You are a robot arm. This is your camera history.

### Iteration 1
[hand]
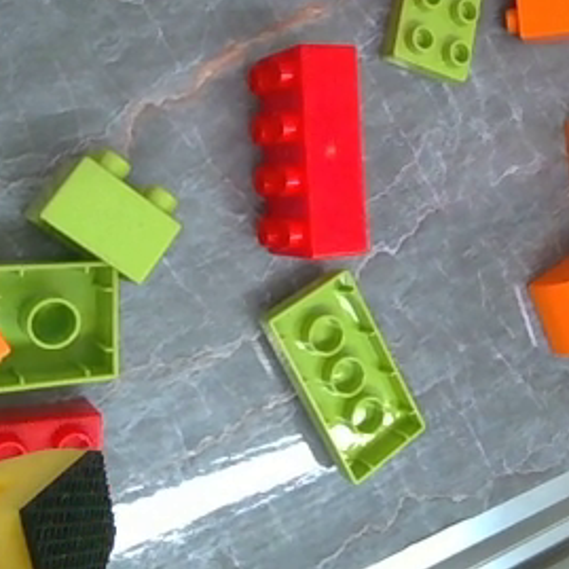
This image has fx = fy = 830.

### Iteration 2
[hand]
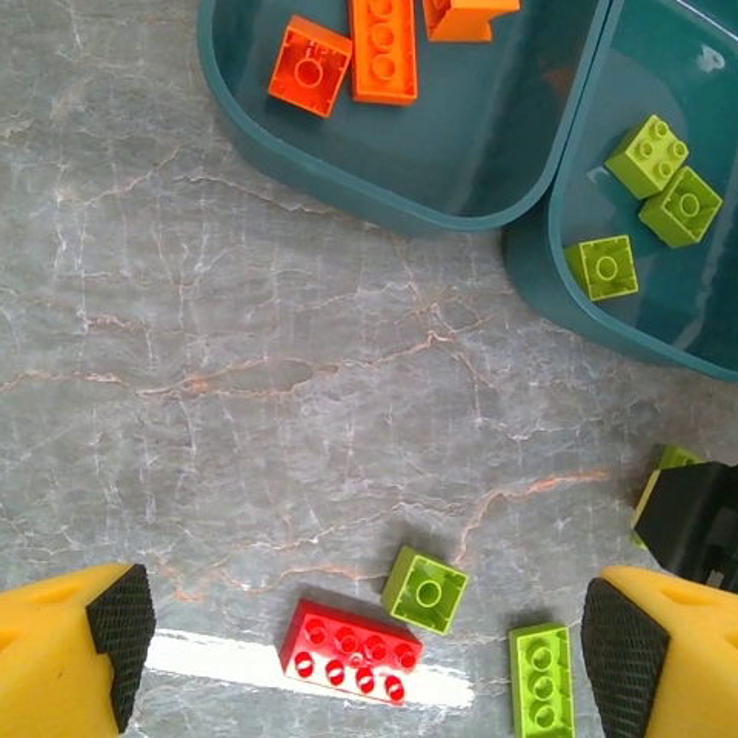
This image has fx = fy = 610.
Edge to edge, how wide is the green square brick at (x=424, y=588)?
The true width of the green square brick at (x=424, y=588) is 3.7cm.
